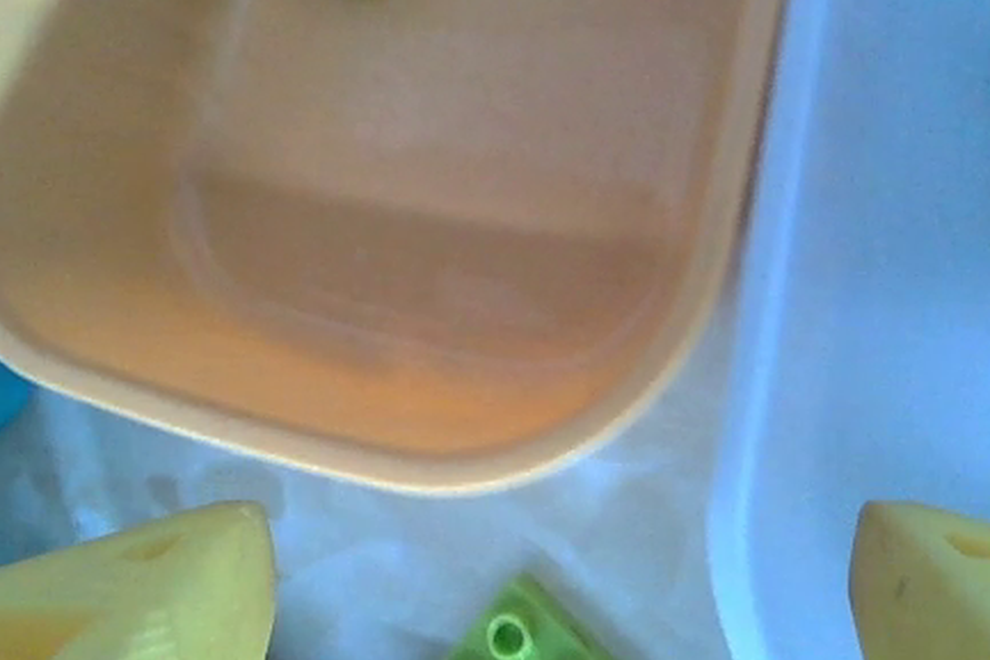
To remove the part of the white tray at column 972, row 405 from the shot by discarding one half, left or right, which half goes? right
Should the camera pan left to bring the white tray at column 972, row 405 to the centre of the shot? no
